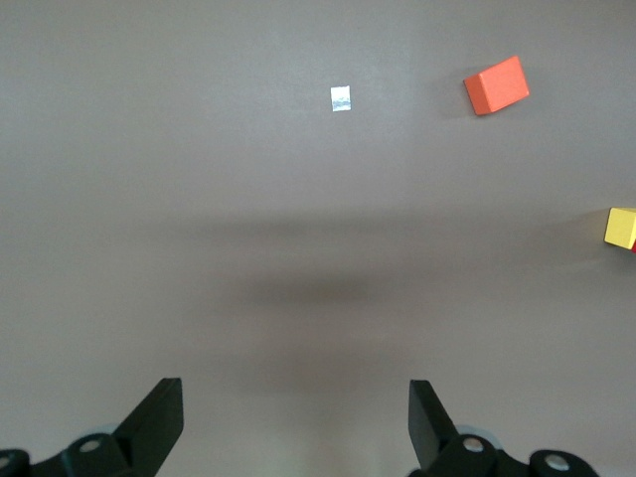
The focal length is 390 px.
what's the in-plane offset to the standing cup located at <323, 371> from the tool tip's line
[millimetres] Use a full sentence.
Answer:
There isn't a standing cup in this view.
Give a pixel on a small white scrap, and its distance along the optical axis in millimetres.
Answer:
<341, 97>, 497 mm
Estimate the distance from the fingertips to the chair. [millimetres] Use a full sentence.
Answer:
This photo doesn't show any chair.
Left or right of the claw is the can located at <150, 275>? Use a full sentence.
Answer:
I don't see the can anywhere in the frame.
